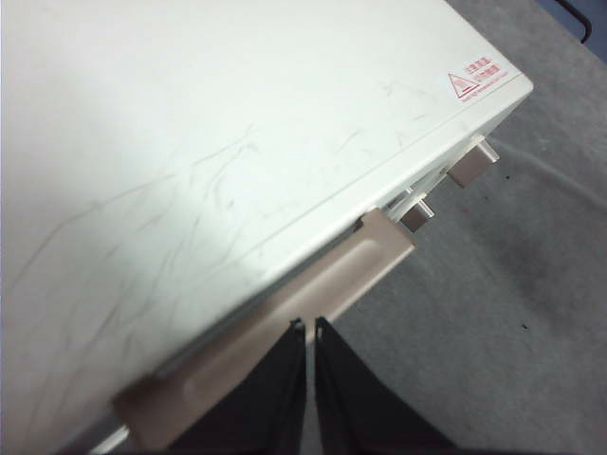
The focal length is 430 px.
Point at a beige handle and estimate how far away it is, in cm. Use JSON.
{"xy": [156, 408], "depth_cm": 14.2}
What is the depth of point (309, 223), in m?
0.177
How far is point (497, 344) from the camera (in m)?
0.417
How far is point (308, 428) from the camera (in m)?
0.333
